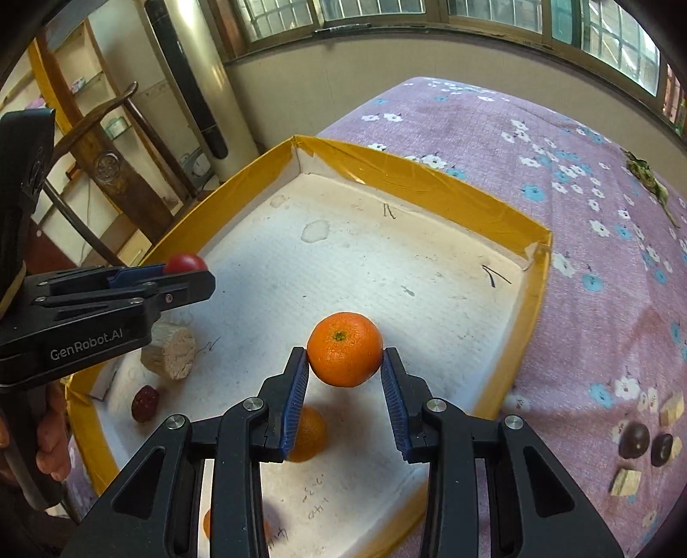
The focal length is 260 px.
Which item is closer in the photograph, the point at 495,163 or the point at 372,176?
the point at 372,176

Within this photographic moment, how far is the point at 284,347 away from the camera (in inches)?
6.13

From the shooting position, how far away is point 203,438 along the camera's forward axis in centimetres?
6.3

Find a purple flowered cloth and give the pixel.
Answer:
(580, 301)

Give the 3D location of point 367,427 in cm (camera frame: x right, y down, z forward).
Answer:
(1.4, 7.5, 12.5)

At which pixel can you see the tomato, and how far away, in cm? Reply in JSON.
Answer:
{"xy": [186, 262], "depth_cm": 14.6}

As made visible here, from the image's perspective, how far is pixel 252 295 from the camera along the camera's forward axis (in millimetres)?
179

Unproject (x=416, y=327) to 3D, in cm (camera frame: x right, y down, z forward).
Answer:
(4.4, 2.4, 15.0)

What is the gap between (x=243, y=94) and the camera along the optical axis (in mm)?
1389

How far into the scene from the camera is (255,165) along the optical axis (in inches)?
7.92

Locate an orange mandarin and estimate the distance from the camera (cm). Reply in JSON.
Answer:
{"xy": [345, 349], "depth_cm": 10.8}

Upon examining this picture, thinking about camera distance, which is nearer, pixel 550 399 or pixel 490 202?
pixel 550 399

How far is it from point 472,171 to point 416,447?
9.87 inches

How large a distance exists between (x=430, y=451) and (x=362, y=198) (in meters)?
0.192

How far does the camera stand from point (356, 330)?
112 millimetres

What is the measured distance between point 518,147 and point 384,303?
271mm

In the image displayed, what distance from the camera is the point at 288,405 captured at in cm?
8.0

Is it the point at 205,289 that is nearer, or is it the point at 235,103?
the point at 205,289

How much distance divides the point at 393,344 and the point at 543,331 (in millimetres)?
102

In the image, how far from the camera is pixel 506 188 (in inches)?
8.01
